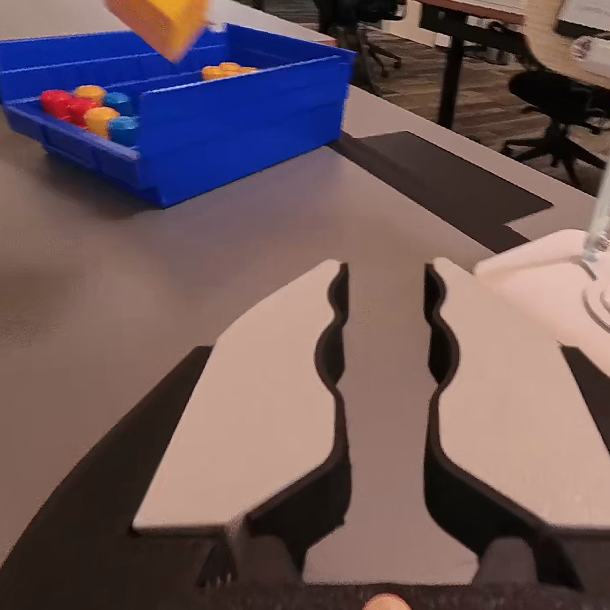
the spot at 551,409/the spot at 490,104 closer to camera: the spot at 551,409
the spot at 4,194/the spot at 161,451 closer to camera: the spot at 161,451
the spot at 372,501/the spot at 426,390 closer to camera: the spot at 372,501
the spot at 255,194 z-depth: 0.471 m
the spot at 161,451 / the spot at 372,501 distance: 0.167 m
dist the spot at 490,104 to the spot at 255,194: 3.581 m
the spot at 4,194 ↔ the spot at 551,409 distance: 0.505 m
